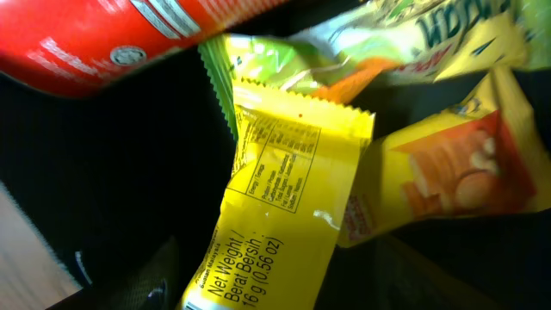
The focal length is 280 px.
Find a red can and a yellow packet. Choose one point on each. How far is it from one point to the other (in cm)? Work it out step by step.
Red can: at (77, 42), depth ~ 7.9 cm
Yellow packet: at (305, 134), depth ~ 9.7 cm
Difference across the image ~ 7.2 cm
Depth difference = 9.7 - 7.9 = 1.8 cm
Straight-line distance = sqrt(difference across the image**2 + depth difference**2) = sqrt(7.2**2 + 1.8**2) = 7.4 cm
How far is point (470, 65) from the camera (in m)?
0.099
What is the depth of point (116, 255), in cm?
9.9
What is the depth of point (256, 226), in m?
0.084
